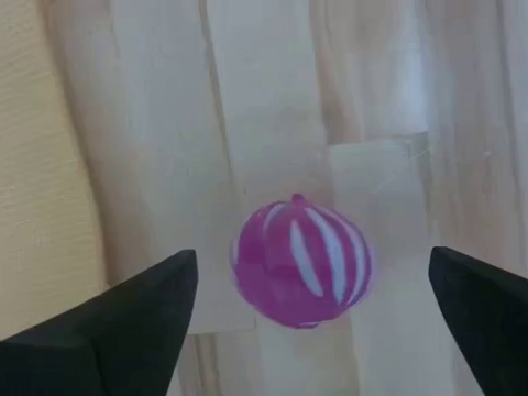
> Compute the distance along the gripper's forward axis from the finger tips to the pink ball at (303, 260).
6 mm
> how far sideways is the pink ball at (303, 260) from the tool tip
left by 4 mm
